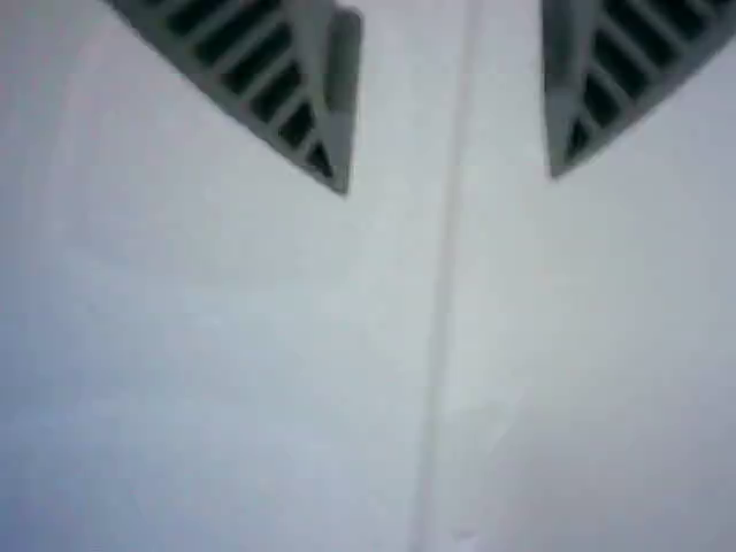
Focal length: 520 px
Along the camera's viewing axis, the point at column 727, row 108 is 162mm out.
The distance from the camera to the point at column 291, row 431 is 200mm.
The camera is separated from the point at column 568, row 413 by 195mm.
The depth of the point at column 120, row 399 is 198mm.
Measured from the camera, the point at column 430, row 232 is 176mm away.
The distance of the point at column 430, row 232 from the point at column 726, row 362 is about 117mm.
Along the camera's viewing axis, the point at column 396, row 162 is 169mm out.
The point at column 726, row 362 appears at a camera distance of 187mm.
